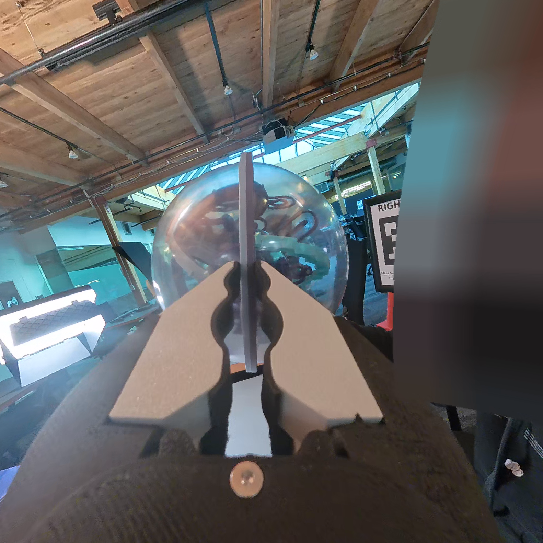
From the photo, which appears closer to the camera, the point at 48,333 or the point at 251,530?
the point at 251,530

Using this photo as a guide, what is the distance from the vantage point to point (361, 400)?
0.07m

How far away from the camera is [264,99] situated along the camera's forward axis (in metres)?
4.71

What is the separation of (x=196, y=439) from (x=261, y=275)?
71mm

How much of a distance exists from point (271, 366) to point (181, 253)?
10.6cm

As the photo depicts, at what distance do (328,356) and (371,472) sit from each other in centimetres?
3.3

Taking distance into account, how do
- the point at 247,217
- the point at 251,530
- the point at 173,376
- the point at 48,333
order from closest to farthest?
the point at 251,530, the point at 173,376, the point at 247,217, the point at 48,333

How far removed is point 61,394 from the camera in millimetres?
2838

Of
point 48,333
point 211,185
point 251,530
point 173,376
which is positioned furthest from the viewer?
point 48,333

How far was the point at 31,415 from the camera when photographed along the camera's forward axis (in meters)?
1.89

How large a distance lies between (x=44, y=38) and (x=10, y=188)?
340.0 cm

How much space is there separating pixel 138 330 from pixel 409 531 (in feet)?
0.26

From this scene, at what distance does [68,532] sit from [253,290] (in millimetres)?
107

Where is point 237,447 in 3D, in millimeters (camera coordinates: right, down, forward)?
(-81, 409, 608)

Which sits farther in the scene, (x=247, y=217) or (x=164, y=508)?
(x=247, y=217)

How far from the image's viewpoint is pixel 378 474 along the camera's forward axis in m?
0.05

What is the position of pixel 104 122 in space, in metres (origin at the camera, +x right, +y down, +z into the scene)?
(-2.424, -2.131, 3.942)

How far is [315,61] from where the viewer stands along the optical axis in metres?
4.65

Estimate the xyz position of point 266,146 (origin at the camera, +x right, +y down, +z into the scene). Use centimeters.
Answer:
(-12.5, -212.3, 492.1)

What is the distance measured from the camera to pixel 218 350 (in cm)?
7.9

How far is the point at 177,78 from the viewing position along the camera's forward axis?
369.8 centimetres

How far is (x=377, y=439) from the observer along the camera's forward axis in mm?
60

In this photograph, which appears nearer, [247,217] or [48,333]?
[247,217]
